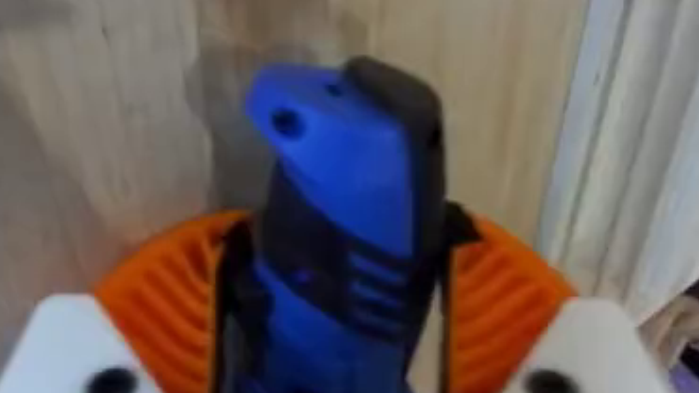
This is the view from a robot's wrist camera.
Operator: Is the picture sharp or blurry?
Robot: Blurry, with soft details.
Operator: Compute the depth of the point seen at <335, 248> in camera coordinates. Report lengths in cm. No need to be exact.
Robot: 16
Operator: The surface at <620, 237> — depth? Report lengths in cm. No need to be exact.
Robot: 33
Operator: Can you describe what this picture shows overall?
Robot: A blue and black object that looks like a tool or device sits between two ribbed orange gripper fingers with white mounts. Behind it is a pale wood-like surface, with a whitish ridged edge along the right side.
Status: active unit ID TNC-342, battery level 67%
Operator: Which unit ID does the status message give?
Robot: TNC-342
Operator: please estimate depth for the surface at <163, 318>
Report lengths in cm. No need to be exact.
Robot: 14
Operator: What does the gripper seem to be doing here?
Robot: It seems to be grasping, or about to grasp, a blue and black object.
